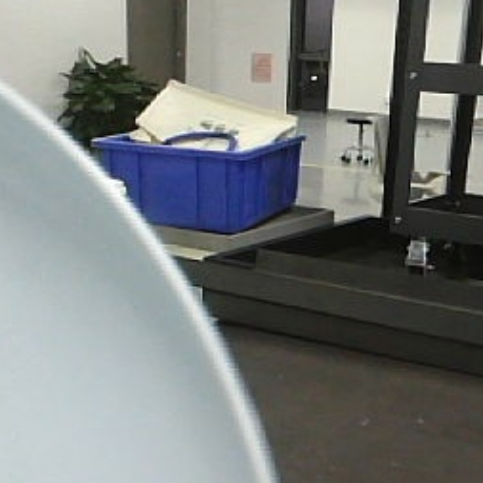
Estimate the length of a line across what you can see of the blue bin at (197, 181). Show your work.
Physical size ≈ 15.7 cm
Edges: (196, 227), (198, 149)
Size in pixels = √((198 − 196)² + (227 − 149)²) = 78 px
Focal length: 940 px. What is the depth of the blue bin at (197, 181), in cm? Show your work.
Depth = focal length × physical size / size in pixels = 940 × 15.7 / 78 = 189.2 cm
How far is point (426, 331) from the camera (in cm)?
117.7
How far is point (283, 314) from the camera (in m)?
1.27
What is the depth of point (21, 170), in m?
0.14
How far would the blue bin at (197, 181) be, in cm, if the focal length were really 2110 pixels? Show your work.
Depth = focal length × physical size / size in pixels = 2110 × 15.7 / 78 = 424.7 cm
